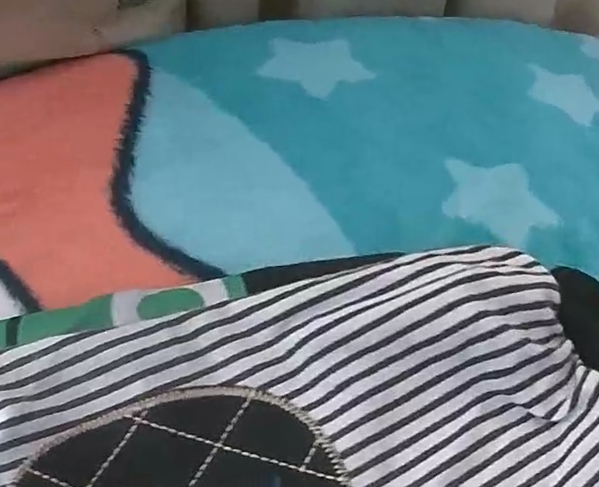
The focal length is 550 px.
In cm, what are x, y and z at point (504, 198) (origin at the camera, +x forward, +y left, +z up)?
(24.5, -9.6, 2.4)

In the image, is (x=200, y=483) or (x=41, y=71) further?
(x=41, y=71)

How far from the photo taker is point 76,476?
14.7 cm

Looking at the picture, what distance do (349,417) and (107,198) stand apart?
139 mm

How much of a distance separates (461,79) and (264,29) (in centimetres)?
11.5

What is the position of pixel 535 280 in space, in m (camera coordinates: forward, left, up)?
(0.168, -0.078, -0.009)

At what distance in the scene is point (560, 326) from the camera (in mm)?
162

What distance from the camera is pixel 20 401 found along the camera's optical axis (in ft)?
0.49

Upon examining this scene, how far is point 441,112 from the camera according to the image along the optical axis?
0.902ft

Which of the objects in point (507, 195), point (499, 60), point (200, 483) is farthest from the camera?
point (499, 60)

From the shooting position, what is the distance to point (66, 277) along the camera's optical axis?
0.20 meters

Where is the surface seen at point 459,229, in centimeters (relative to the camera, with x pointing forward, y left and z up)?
(23.2, -7.0, 0.8)

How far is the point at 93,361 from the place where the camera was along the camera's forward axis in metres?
0.16

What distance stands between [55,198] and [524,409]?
0.20 metres

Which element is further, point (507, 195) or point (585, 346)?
point (507, 195)

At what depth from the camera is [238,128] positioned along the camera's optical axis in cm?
25.5

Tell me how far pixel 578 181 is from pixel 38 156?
26.9cm

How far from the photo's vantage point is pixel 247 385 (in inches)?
6.64

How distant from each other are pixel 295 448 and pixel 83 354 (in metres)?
0.07

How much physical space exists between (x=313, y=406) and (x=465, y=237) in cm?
10.8

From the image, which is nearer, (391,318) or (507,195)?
(391,318)

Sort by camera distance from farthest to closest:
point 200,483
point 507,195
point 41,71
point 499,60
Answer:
point 499,60
point 41,71
point 507,195
point 200,483

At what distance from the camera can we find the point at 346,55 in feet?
0.97
